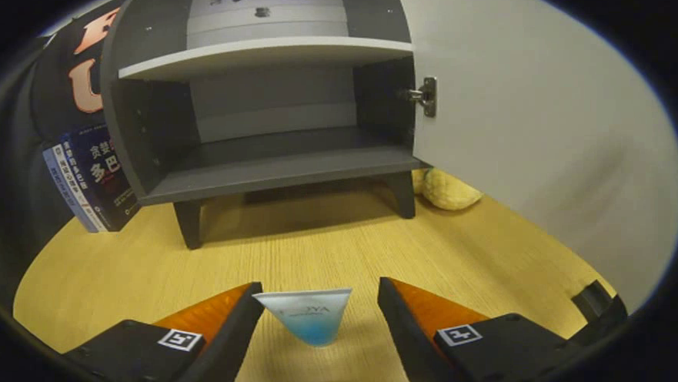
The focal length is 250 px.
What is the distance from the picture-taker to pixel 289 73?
41.3cm

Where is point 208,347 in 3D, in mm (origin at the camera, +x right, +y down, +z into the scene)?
(-47, 66, 66)

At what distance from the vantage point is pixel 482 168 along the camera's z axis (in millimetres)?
212

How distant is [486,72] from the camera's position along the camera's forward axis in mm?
172

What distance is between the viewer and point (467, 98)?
20.7cm

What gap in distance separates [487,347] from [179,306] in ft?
0.884

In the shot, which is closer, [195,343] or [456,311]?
[195,343]

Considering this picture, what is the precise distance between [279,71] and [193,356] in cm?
47.2

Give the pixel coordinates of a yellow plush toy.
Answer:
(448, 189)

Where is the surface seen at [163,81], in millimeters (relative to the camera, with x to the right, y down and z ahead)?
(-243, -185, 261)

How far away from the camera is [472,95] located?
19.9 centimetres

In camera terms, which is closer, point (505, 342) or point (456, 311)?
point (505, 342)

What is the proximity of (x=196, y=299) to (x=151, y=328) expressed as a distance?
0.592 feet

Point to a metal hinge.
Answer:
[428,96]

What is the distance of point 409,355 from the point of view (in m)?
0.080

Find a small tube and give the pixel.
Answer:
[307, 316]

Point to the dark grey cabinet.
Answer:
(275, 160)

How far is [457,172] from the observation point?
246 mm

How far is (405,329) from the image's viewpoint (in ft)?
0.292

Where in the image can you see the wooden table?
(282,253)

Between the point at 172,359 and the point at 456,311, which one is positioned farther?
the point at 456,311

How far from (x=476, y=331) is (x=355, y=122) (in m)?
0.490
